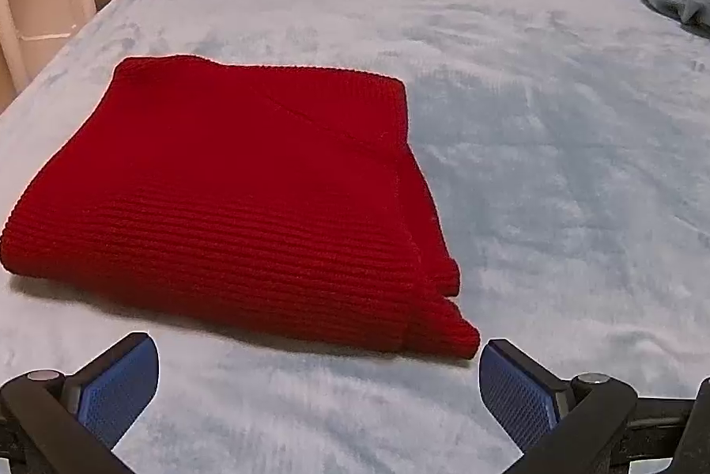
Moving sideways at a steady speed, the bed cover at (647,219) would exit the picture quickest by heading which way, right or left?
a. right
b. left
Answer: a.
Is the bed cover at (647,219) farther from the left or right edge of the photo?
a. left
b. right
Answer: a.
